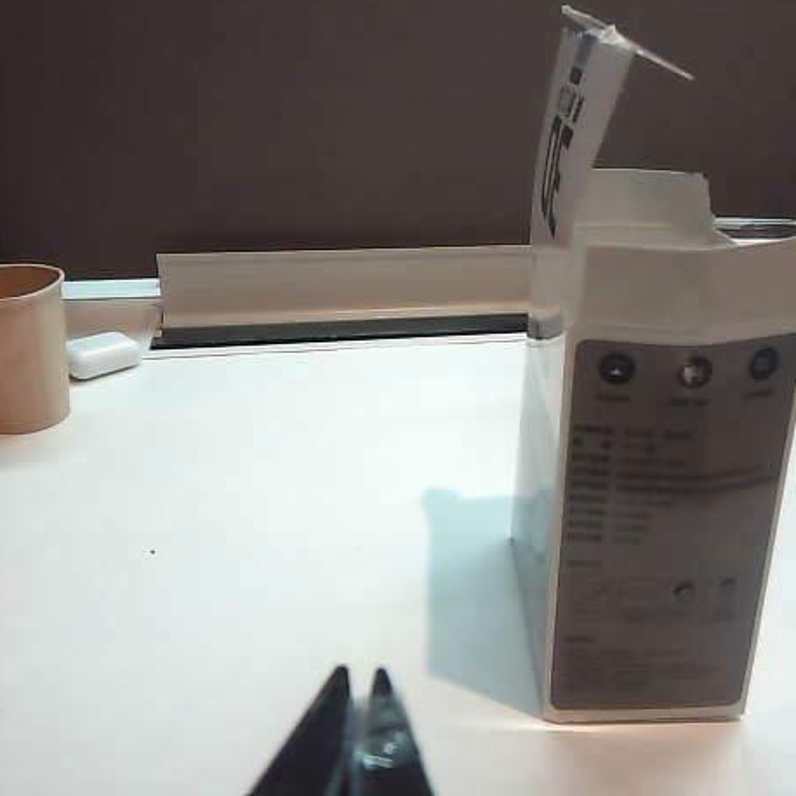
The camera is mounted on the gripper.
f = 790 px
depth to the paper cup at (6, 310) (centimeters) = 46.5
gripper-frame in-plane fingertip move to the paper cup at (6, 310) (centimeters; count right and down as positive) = -24.6, 11.0
